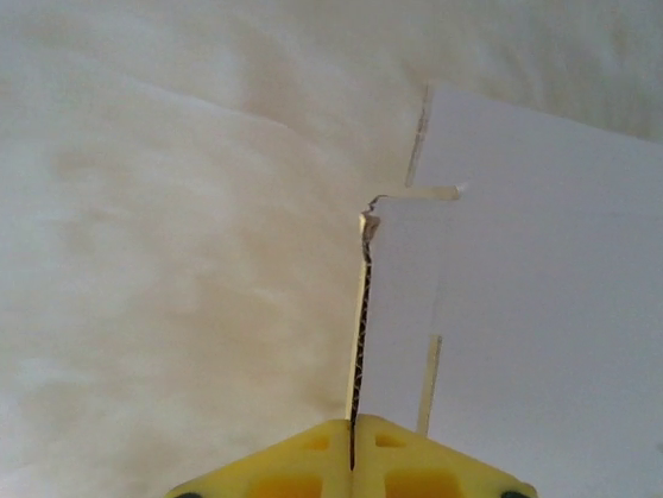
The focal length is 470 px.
Compute the depth of the box located at (559,309) in camera coordinates. Reply in plain English.
Answer:
25.8 centimetres from the camera.
Compute the depth of the surface at (522,244) in camera coordinates. Reply in plain English.
Answer:
25.0 centimetres from the camera.
Compute the depth of the surface at (122,477) in camera coordinates. Reply in plain English.
Answer:
19.6 centimetres from the camera.
Compute the depth of the surface at (530,435) in camera coordinates. Reply in plain English.
Answer:
25.6 centimetres from the camera.
